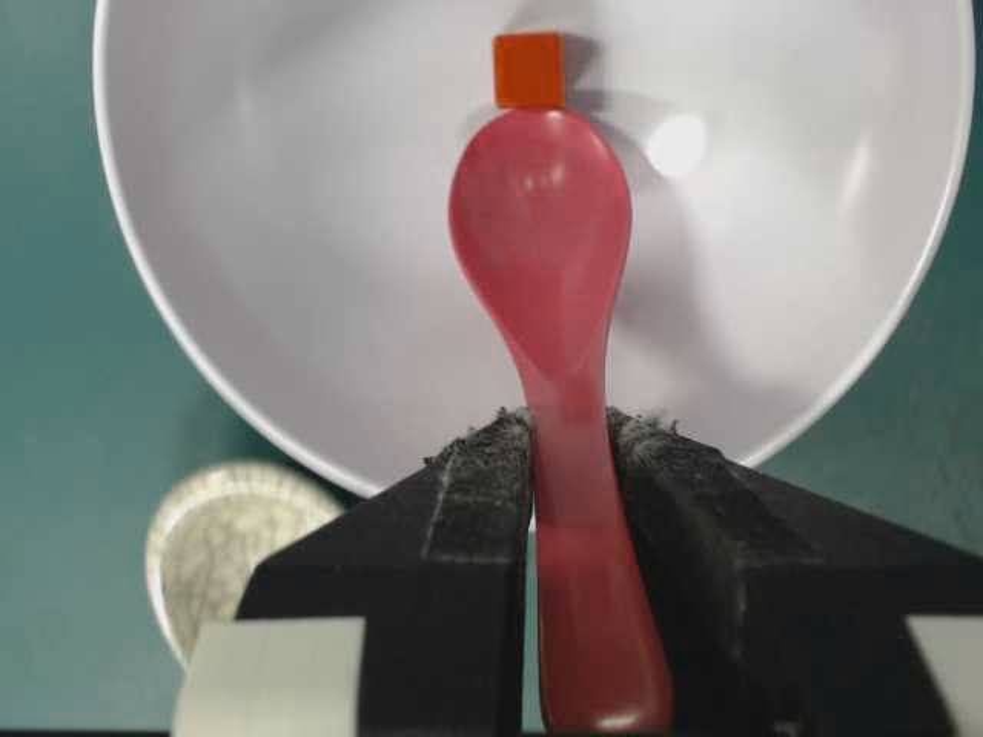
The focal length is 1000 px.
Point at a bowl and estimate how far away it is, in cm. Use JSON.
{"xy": [278, 231], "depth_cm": 21.7}
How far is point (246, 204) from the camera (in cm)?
21.1
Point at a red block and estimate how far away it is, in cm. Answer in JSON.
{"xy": [530, 69], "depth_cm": 20.8}
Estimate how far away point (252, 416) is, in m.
0.20
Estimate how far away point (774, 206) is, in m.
0.20
